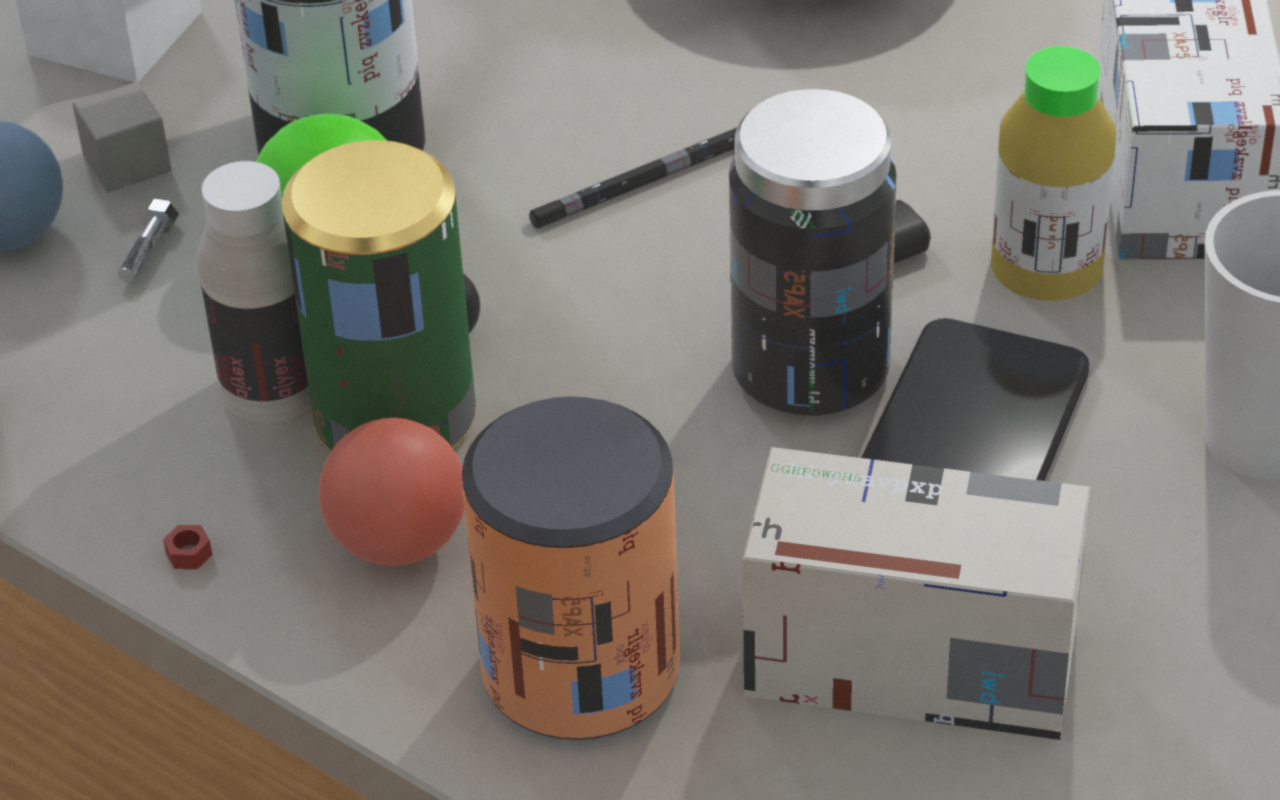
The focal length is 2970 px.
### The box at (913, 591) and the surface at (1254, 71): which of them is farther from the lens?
The surface at (1254, 71).

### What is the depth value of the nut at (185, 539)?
3.8 ft.

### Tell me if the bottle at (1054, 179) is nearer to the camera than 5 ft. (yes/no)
Yes.

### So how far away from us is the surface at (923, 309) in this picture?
4.1 ft.

